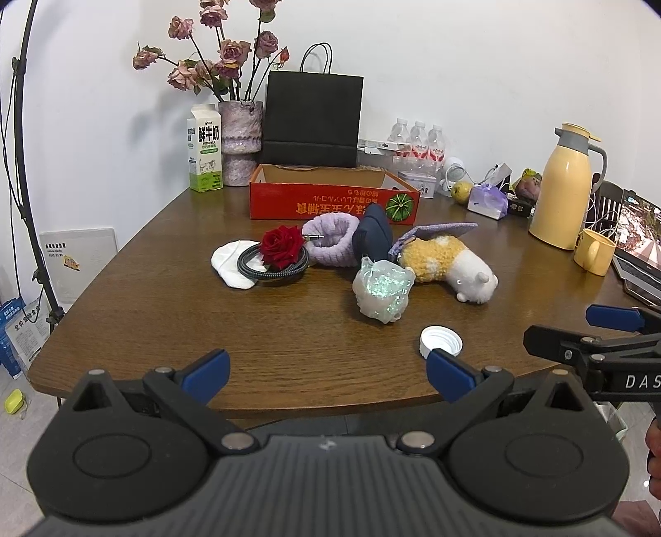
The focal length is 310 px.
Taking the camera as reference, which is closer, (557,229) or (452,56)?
(557,229)

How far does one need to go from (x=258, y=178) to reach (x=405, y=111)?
0.56 m

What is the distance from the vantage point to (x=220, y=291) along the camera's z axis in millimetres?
345

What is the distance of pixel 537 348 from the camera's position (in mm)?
151

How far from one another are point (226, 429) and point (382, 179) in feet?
2.59

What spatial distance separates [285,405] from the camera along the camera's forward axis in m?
0.22

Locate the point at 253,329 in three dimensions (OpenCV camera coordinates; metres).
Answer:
(-0.073, 0.052, 0.291)

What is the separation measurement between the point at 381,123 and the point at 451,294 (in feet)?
2.31

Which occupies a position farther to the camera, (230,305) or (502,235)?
(502,235)

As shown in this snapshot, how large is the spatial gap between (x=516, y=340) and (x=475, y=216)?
0.54 meters

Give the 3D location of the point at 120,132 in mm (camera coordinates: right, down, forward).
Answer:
(-678, -467, 758)

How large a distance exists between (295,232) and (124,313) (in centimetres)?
22.8

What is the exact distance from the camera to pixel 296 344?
0.914 feet

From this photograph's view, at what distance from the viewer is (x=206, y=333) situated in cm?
27.8

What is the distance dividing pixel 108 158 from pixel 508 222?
126.7 cm

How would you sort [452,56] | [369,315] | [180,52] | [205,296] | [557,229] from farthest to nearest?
[452,56] > [180,52] > [557,229] > [205,296] > [369,315]

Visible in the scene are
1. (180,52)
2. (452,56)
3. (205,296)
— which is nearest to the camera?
(205,296)

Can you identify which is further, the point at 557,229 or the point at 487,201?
the point at 487,201

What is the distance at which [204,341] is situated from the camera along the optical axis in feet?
0.88

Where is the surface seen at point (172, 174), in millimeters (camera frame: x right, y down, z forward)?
(-500, -322, 862)

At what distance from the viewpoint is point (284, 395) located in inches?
8.83

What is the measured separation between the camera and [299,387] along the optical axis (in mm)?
234

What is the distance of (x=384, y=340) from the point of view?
0.961 ft
